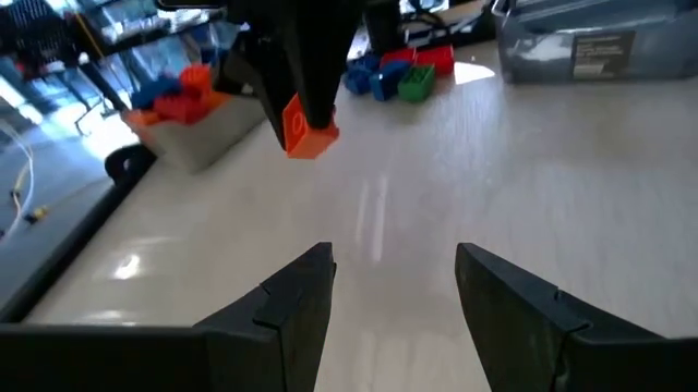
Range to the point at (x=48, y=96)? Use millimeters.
3634 millimeters
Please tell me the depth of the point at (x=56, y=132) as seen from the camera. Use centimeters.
361.3 centimeters
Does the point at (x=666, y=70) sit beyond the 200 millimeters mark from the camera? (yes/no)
Yes
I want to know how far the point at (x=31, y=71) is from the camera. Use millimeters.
2018 millimeters
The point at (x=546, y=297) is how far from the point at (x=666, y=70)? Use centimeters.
38.1 centimeters
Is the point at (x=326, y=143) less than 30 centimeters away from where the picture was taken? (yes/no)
Yes
